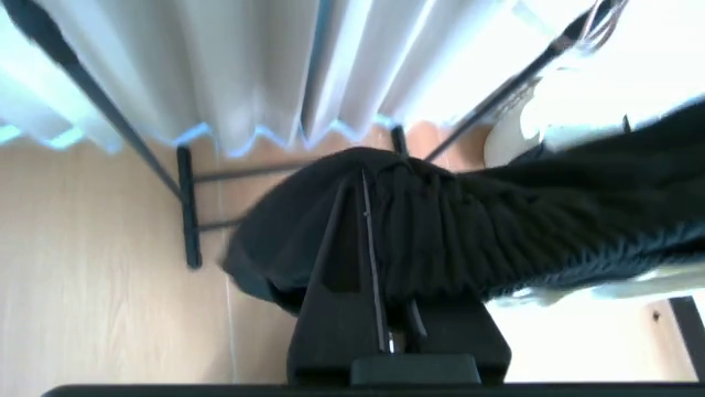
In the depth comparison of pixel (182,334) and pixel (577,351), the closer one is pixel (182,334).
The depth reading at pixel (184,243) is 114 cm.
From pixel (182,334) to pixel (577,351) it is 136 cm.
